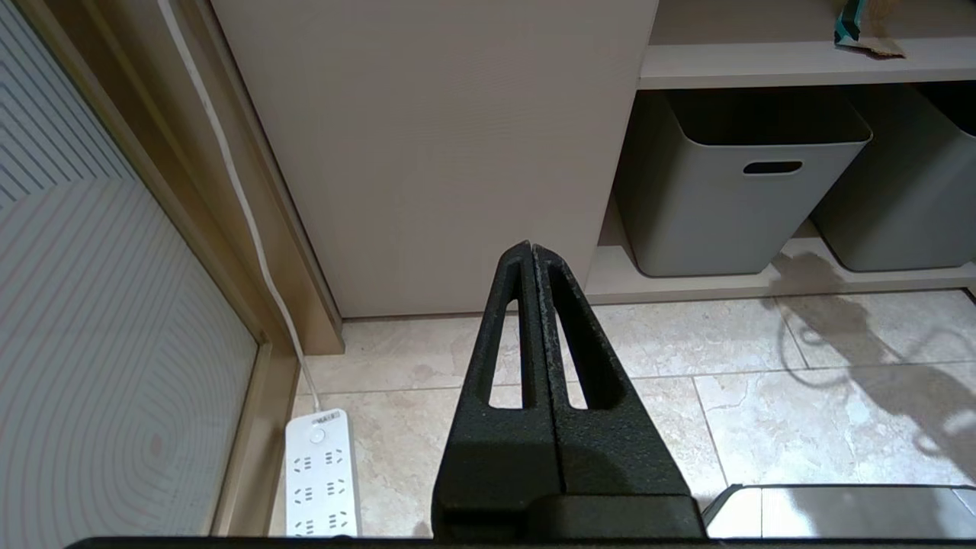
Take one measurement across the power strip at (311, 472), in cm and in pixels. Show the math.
True size ≈ 9.4 cm
Edge pixels: (286, 473), (354, 472)
Apparent size = √((354 - 286)² + (473 - 472)²) = 68 px
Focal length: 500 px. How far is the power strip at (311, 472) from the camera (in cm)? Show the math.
Distance = focal length · true size / apparent size = 500 · 9.4 / 68 = 69.1 cm
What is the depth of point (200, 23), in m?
0.407
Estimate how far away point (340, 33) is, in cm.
44.9
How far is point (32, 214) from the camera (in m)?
0.338
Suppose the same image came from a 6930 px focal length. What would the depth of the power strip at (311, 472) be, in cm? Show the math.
Distance = focal length · true size / apparent size = 6930 · 9.4 / 68 = 958.0 cm
